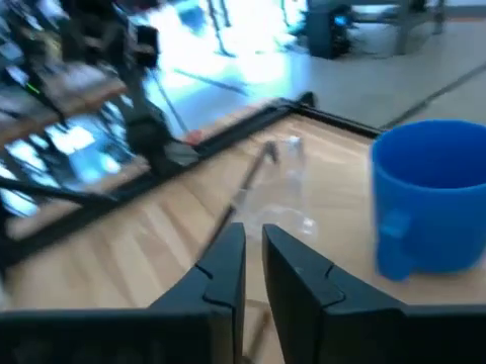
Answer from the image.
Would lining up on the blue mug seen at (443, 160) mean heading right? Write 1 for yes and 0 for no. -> 1
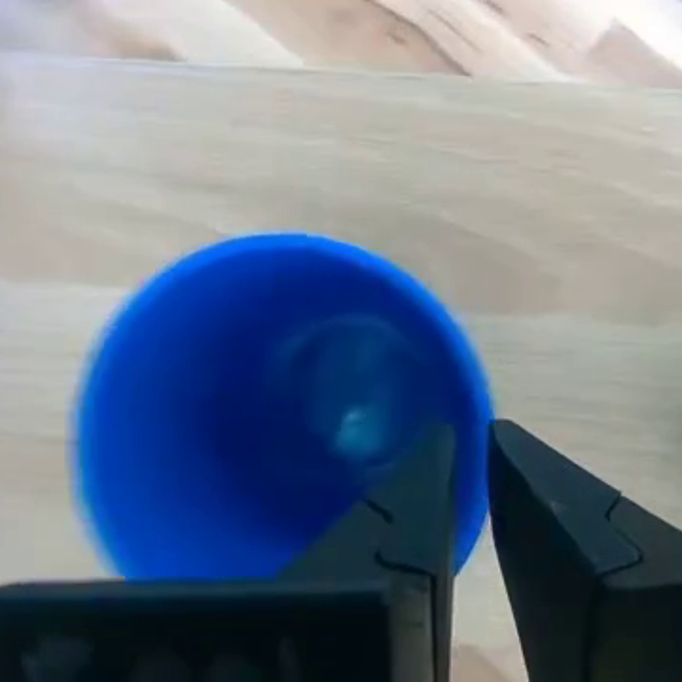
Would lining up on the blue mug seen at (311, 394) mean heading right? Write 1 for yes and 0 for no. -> 0
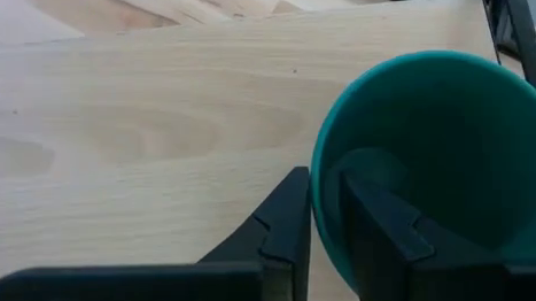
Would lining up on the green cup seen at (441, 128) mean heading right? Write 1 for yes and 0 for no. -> 1
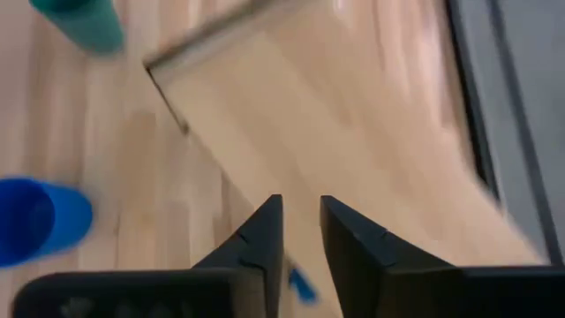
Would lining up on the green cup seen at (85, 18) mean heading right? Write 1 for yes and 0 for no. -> 0
